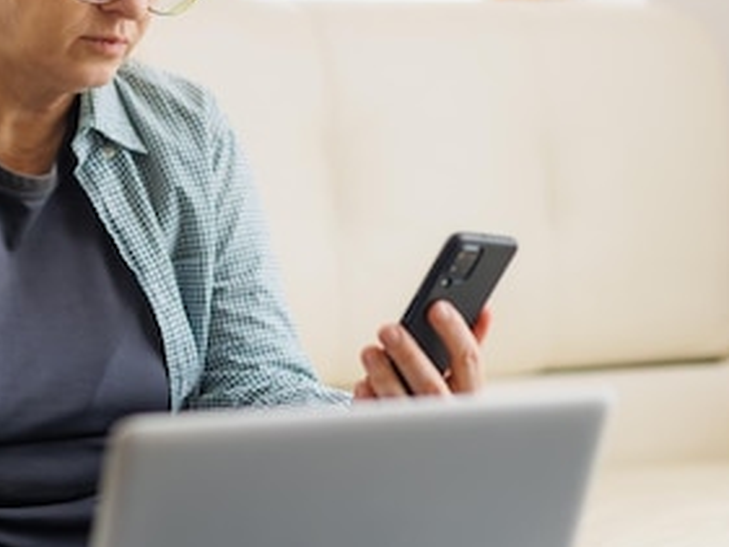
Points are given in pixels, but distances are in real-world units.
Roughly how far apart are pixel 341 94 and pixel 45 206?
91 centimetres

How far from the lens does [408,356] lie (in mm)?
1622

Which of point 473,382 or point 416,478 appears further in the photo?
point 473,382

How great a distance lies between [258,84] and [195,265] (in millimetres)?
738

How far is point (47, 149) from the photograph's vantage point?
180cm

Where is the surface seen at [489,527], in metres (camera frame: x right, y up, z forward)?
(0.06, -0.13, 1.09)

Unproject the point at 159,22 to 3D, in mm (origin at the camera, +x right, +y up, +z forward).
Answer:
(-239, 294, 2512)

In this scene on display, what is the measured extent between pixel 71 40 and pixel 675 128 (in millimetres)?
1378

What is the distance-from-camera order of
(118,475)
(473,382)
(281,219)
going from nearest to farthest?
(118,475), (473,382), (281,219)

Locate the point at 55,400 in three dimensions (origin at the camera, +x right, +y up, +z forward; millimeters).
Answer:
(-248, -102, 1721)

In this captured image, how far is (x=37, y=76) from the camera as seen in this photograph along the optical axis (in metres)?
1.75

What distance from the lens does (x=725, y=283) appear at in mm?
2962

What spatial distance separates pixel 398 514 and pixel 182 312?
0.81m

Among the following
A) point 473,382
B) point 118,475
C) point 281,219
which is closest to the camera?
point 118,475

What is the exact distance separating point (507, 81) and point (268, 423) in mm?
1855

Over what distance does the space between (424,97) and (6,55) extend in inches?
39.8

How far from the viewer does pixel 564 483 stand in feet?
3.62

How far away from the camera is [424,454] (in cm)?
103

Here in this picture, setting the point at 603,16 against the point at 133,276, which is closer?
the point at 133,276

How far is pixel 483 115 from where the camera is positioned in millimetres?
2742

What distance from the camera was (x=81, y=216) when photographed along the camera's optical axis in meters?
1.78

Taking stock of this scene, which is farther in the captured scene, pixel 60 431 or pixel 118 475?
pixel 60 431

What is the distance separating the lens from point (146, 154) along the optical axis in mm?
1845
